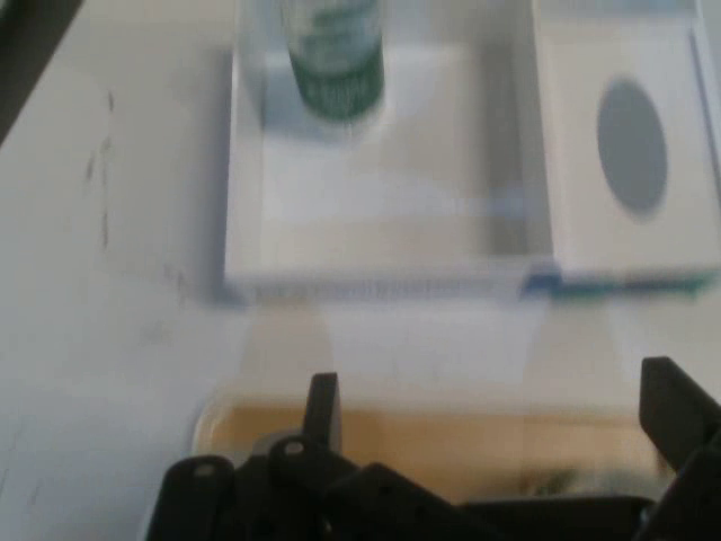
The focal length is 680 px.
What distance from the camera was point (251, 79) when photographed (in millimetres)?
481

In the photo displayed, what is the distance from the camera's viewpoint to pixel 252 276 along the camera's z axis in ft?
1.31

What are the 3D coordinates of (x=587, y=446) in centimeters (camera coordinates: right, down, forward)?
(14.3, 11.3, 43.6)

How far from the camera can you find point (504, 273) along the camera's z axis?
390 millimetres

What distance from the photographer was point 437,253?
476mm

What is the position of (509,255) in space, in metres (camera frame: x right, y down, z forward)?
(0.103, -0.010, 0.475)

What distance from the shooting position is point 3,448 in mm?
443

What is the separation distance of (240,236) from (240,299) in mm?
59

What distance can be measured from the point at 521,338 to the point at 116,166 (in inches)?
12.34

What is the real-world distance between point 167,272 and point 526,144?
0.873 feet

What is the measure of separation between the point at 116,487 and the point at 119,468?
12 mm

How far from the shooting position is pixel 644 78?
44.8 centimetres

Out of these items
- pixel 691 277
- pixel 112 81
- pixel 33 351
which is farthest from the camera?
pixel 112 81

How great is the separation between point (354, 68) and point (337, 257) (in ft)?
0.42

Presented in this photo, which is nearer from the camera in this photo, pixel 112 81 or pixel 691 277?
pixel 691 277

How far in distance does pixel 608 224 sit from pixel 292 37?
22.2 cm

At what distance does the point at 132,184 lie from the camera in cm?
49.6

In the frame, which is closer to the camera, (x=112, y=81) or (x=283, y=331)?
(x=283, y=331)

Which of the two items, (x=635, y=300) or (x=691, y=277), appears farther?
(x=635, y=300)

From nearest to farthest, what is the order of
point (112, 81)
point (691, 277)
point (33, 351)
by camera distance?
point (691, 277)
point (33, 351)
point (112, 81)

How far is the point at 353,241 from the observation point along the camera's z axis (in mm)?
480

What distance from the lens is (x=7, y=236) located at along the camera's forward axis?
19.13 inches

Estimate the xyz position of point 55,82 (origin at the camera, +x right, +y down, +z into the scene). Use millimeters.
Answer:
(-231, -141, 520)
